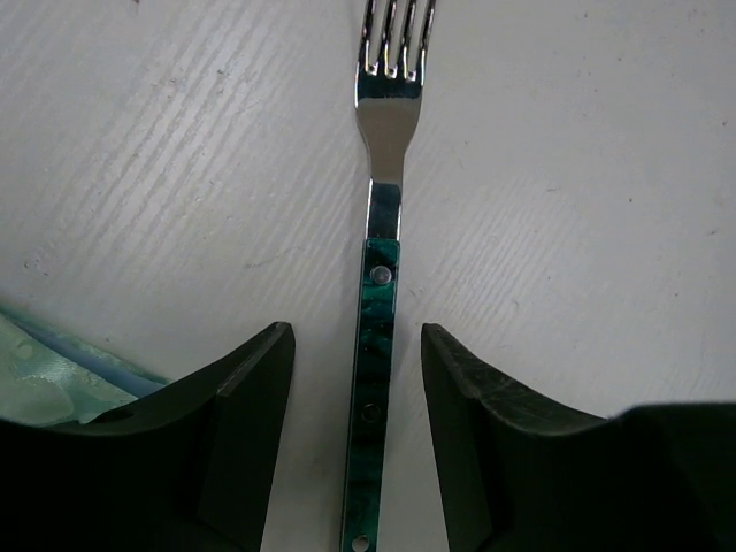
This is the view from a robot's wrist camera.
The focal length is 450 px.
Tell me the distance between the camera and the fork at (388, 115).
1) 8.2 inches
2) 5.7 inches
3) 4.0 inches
2
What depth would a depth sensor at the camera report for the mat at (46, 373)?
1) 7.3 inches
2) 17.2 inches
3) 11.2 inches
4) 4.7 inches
4
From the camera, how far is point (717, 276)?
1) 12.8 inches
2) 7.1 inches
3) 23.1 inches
2
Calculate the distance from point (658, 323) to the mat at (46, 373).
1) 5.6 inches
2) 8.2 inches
2
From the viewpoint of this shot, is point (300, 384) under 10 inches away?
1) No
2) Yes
2
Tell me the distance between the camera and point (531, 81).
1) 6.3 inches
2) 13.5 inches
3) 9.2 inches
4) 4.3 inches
1
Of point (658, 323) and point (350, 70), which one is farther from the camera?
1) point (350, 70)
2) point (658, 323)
2
